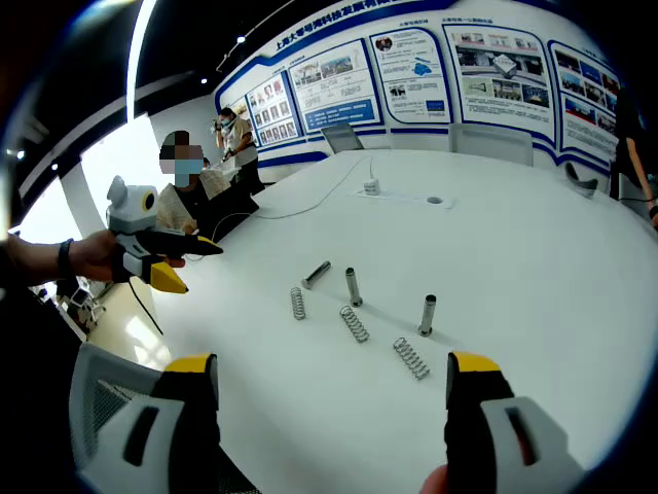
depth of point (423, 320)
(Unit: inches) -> Maybe 8.1 in.
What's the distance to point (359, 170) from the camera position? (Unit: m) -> It's about 0.770 m away.
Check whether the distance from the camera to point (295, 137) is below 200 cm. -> nope
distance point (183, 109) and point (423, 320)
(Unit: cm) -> 507.8 cm or so.
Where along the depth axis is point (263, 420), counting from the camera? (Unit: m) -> Estimated at 0.168 m.
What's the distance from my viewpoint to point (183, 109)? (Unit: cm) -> Somewhere near 282.6 cm.
